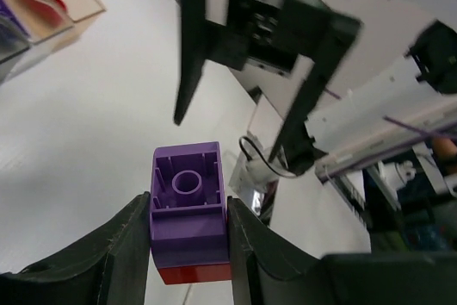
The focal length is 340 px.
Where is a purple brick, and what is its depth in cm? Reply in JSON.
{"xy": [188, 235], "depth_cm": 13.5}
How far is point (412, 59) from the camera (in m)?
0.463
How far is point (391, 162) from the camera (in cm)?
149.9
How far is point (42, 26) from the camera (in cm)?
46.3
